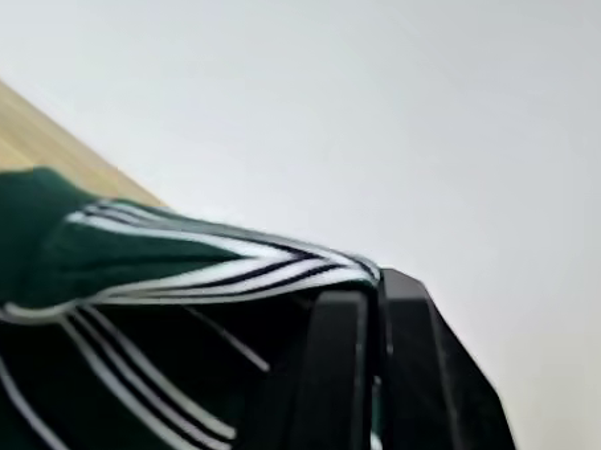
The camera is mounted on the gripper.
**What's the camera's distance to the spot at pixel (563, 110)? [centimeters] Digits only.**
45.9

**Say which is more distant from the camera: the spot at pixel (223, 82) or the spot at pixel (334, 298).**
spot at pixel (223, 82)

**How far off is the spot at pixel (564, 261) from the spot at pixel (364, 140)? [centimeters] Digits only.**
30.5

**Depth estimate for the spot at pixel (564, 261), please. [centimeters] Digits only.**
49.8

